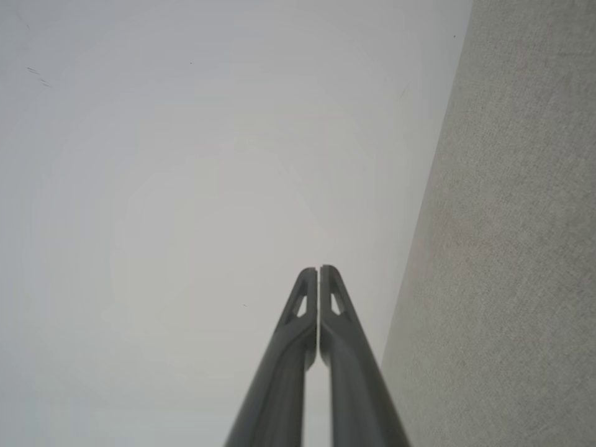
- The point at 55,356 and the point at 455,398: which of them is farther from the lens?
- the point at 55,356
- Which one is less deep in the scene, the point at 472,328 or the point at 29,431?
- the point at 472,328
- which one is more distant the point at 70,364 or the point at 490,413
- the point at 70,364
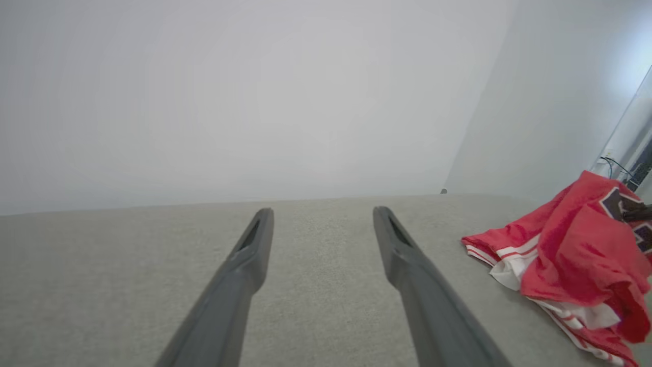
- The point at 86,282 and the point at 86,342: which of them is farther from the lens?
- the point at 86,282
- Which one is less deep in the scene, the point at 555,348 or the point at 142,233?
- the point at 555,348
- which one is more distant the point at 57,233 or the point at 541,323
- the point at 57,233
